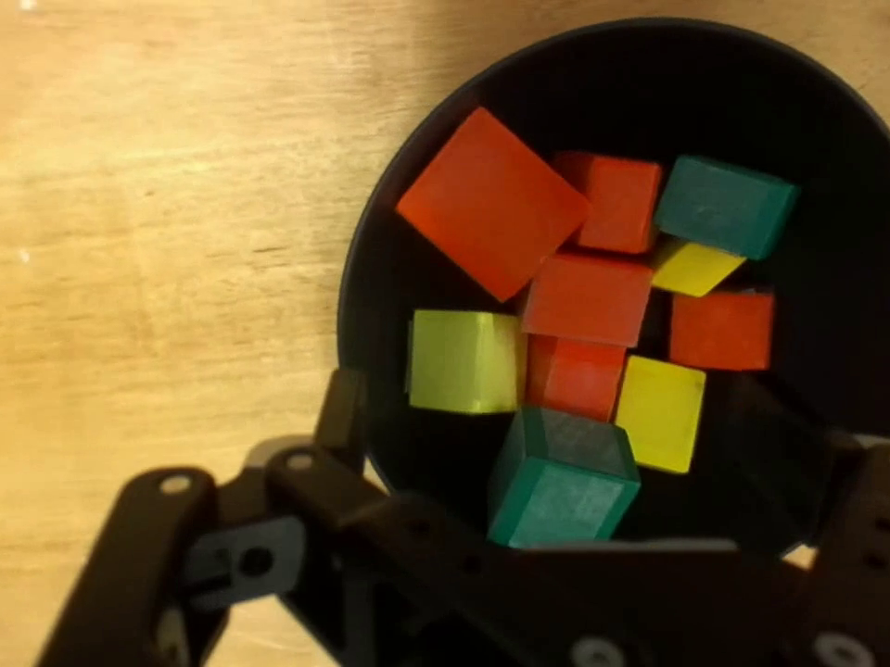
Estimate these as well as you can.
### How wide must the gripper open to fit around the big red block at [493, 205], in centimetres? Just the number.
4.6

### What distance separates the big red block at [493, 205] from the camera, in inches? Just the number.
8.1

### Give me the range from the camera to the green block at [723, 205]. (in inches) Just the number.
8.1

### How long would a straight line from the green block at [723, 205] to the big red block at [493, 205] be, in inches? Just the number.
2.7

